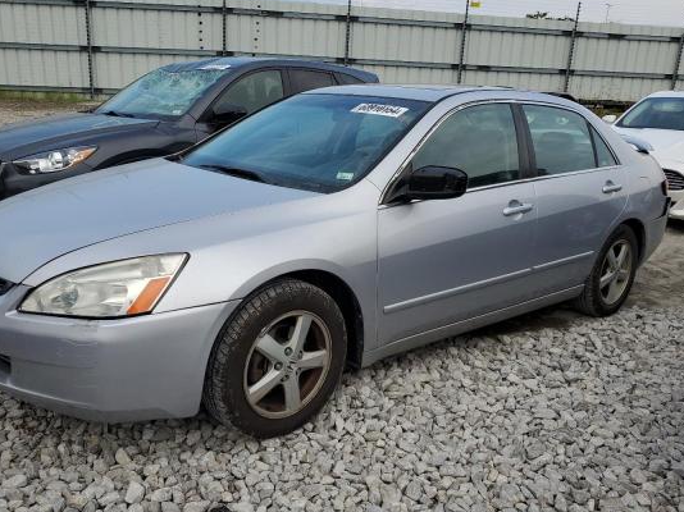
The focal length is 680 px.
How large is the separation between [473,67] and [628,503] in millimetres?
17191

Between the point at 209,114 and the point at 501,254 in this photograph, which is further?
the point at 209,114

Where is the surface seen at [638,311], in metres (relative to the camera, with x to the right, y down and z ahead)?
(2.14, 0.40, 4.98)

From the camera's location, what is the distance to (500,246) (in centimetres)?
372

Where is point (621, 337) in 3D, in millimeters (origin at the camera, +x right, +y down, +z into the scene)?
(1816, 529, 4464)

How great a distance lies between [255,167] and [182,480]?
5.24ft

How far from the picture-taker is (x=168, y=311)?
2.51m

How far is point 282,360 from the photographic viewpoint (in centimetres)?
288

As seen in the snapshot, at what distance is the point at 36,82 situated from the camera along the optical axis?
55.6 feet

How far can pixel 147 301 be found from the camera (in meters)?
2.50

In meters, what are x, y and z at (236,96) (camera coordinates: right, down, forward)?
(-0.95, -1.43, 6.08)

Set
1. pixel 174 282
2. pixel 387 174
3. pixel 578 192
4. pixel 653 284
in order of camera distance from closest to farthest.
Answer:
pixel 174 282
pixel 387 174
pixel 578 192
pixel 653 284

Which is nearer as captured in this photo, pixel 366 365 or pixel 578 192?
pixel 366 365

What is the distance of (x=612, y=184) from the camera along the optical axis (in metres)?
4.49

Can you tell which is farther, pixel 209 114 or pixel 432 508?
pixel 209 114

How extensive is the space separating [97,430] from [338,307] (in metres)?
1.20

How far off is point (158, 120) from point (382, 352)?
3373 mm

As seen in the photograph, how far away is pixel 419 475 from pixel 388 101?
78.5 inches

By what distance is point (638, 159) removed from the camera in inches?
191

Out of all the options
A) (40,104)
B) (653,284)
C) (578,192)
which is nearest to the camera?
(578,192)

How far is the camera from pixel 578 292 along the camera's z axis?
453cm

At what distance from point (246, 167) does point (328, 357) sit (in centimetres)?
113

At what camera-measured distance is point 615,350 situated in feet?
13.9
